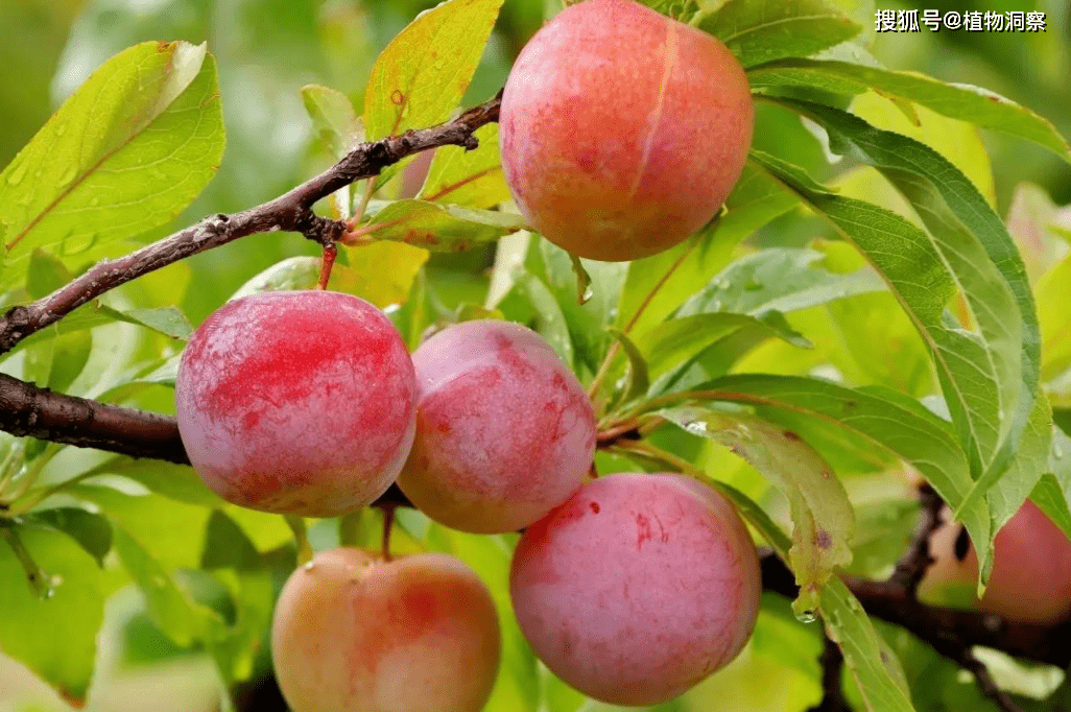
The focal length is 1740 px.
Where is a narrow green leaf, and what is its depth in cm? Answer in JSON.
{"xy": [977, 282], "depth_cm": 29.4}
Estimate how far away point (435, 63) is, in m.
0.327
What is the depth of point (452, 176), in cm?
34.3
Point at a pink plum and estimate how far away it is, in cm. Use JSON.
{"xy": [636, 587], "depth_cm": 33.9}
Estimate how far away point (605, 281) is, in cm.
40.8
